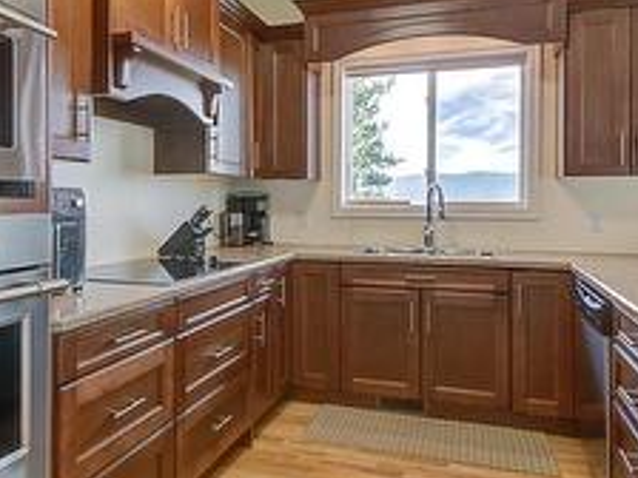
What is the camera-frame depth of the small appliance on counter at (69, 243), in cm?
211.7
